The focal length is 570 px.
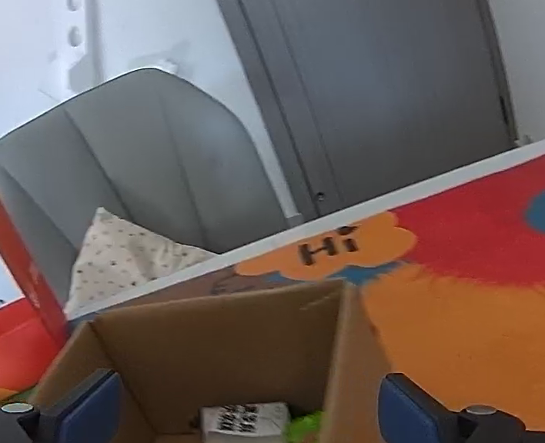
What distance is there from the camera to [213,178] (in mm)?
957

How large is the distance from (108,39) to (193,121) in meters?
1.010

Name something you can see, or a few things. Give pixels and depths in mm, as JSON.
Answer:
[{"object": "colourful printed table mat", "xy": [500, 320], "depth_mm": 341}, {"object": "open brown cardboard box", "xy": [201, 344], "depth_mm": 294}]

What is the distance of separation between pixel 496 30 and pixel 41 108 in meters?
1.580

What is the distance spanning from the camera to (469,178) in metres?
0.526

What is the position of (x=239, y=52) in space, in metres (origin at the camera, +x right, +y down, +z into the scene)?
(-0.103, -0.550, 1.817)

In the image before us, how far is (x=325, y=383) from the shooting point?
0.288m

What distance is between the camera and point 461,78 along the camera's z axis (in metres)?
1.897

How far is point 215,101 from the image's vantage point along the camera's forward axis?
3.080 ft

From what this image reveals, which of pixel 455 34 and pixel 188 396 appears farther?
pixel 455 34

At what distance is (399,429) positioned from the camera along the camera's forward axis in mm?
110

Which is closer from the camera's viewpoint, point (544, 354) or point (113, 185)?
point (544, 354)

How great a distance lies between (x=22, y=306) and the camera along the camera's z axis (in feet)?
1.439

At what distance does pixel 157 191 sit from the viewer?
3.141 ft

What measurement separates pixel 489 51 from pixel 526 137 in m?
0.329

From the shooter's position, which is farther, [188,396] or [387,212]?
[387,212]

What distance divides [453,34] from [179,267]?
1391 mm

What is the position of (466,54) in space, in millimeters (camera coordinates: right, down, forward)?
(677, -583, 1864)
